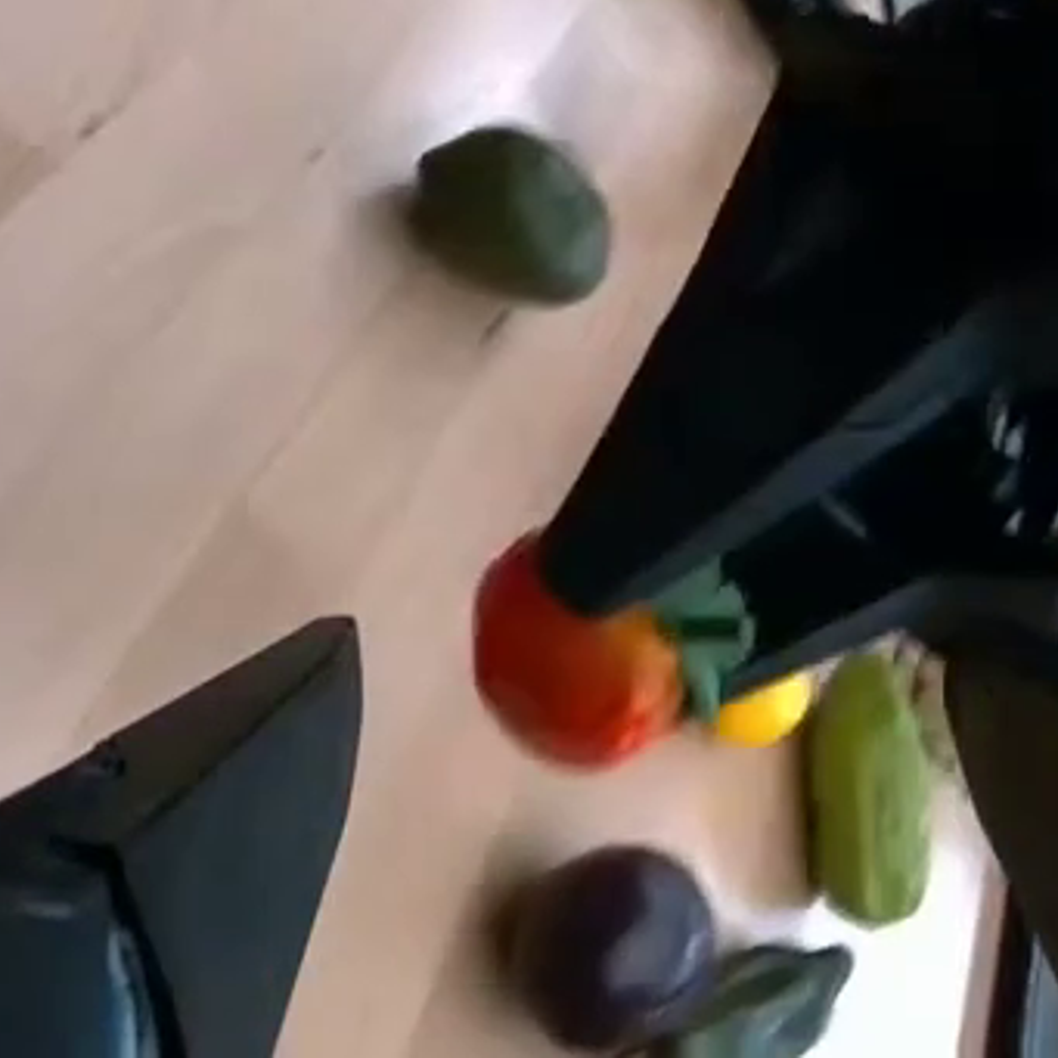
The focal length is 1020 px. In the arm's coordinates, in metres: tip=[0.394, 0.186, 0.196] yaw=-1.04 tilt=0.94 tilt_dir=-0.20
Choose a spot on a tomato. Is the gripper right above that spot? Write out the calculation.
Tomato: pixel (572, 662)
Where the gripper would land: (573, 681)
Gap right in the image ~ 0.000 m
Gap up in the image ~ 0.002 m
Image right, in the arm's axes = (cos(yaw), sin(yaw)) = (cos(-1.04), sin(-1.04)) = (0.506, -0.862)
Image up, in the arm's axes = (-sin(yaw), cos(yaw)) = (0.862, 0.506)
Move = gap right * image right + gap up * image up = 0.000 * (0.506, -0.862) + 0.002 * (0.862, 0.506) = (0.002, 0.001) m
Goal = tip + move = (0.394, 0.186) + (0.002, 0.001) = (0.396, 0.187) m
Distance to move = sqrt(0.002**2 + 0.001**2) = 0.002 m
Lined up (within 0.02 m)? 0.002 < 0.02, so yes
